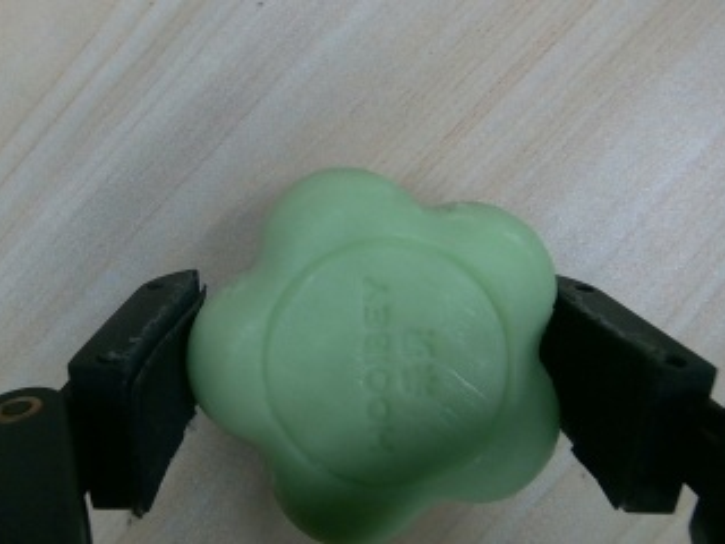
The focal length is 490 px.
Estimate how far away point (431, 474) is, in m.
0.07
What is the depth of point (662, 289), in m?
0.11
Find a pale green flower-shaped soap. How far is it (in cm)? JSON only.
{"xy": [368, 370], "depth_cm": 7.1}
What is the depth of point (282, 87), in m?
0.11
